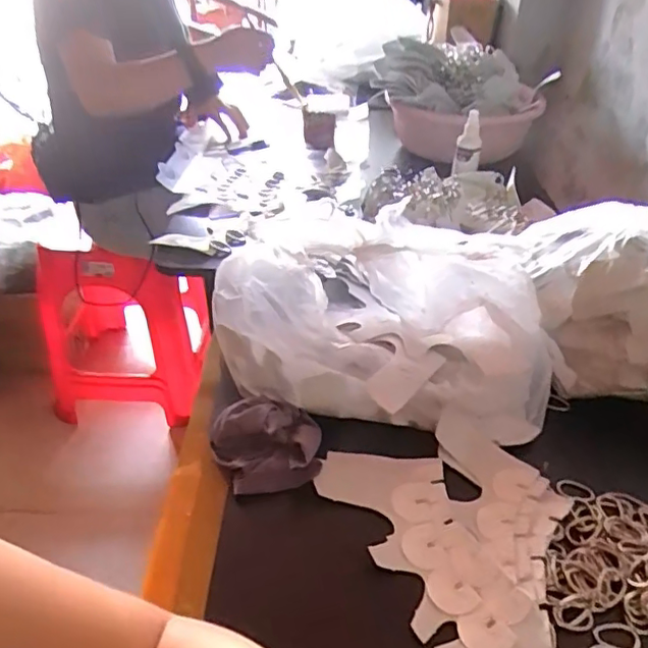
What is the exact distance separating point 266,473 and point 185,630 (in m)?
0.179

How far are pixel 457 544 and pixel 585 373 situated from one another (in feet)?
0.667

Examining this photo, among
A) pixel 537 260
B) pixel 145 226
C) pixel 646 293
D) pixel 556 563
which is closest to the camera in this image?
pixel 556 563

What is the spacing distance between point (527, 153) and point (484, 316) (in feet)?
3.222

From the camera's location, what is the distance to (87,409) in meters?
1.495

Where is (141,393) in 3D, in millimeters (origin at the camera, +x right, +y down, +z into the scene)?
(-448, 171, 1469)

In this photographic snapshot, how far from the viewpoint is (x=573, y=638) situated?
15.71 inches

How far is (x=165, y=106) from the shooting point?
3.523 ft

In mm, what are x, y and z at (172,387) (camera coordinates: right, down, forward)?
(-372, 157, 1473)

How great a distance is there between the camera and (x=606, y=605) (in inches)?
16.32

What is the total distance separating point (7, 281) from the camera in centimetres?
146.3

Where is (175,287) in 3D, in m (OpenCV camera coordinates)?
(-0.340, -0.083, 1.373)

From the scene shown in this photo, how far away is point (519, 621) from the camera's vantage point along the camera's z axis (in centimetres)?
39.1

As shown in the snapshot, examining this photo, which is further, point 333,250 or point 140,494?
point 140,494

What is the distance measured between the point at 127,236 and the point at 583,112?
95.8 cm

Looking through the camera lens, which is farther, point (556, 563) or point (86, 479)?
point (86, 479)

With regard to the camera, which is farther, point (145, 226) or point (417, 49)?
point (145, 226)

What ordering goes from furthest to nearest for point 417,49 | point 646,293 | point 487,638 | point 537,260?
point 417,49 > point 537,260 > point 646,293 > point 487,638

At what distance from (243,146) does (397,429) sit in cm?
76.1

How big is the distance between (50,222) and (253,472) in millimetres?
1245

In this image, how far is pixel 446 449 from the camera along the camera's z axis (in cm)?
52.0

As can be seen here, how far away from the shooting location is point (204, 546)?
46.9cm

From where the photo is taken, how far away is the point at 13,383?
156.5 centimetres
